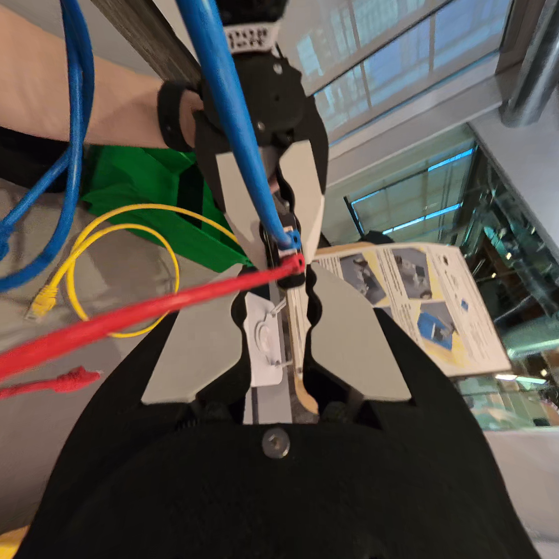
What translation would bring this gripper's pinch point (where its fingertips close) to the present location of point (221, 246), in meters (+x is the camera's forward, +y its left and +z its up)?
(0.268, 0.101, 0.051)

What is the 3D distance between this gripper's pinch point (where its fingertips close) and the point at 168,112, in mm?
197

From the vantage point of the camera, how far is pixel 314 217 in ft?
0.571

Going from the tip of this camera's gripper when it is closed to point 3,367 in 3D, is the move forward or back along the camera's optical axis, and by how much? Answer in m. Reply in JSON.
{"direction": "back", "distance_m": 0.098}

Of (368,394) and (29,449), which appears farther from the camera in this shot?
(29,449)

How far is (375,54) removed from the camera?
8.031ft

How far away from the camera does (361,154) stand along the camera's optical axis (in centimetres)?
323.2

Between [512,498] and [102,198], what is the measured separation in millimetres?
4507

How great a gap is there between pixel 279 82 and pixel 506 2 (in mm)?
3801

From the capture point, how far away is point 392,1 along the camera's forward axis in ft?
6.919

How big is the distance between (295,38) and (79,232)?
301.5cm

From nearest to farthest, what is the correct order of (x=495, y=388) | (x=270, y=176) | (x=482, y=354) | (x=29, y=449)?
(x=270, y=176)
(x=29, y=449)
(x=482, y=354)
(x=495, y=388)

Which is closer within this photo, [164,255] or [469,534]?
[469,534]

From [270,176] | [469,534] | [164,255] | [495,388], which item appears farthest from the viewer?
[495,388]

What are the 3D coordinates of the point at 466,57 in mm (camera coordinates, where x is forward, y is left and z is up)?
(2546, -2034, 2407)

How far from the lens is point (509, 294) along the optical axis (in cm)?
467.8

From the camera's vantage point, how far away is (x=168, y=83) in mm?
217

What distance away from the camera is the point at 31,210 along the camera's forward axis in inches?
10.70

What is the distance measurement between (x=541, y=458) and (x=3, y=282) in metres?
4.492

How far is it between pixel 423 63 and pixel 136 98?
3646mm

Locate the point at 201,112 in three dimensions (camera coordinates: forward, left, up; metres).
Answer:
(0.164, 0.054, 0.117)

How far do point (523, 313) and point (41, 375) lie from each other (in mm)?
5890

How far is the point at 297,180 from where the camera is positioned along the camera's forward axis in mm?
172

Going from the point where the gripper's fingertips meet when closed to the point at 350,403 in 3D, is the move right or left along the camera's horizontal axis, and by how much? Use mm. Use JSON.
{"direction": "right", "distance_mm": 21}

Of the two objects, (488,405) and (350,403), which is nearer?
(350,403)

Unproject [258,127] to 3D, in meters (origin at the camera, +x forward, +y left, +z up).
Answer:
(0.166, 0.015, 0.107)

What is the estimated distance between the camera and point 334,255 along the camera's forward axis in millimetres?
549
